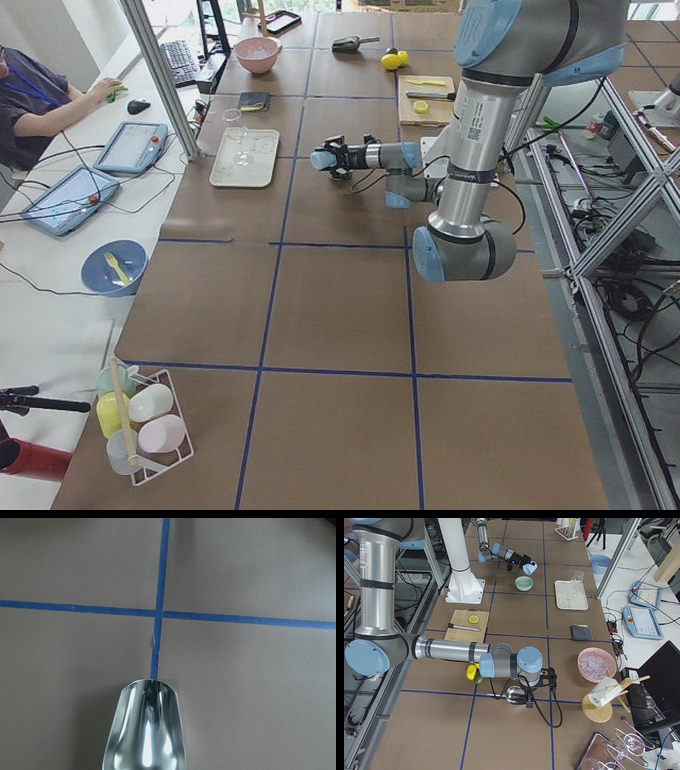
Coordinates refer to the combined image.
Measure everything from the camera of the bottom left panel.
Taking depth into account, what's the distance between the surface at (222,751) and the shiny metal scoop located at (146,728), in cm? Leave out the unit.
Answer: 10.7
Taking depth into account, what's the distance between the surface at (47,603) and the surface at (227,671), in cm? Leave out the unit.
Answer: 26.5
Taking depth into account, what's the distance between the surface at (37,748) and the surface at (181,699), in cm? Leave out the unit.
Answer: 20.6
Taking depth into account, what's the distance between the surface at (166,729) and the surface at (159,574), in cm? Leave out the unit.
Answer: 20.7
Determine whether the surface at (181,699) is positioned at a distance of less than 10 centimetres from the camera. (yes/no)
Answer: no
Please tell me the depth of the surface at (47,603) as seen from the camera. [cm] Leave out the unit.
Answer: 33.6
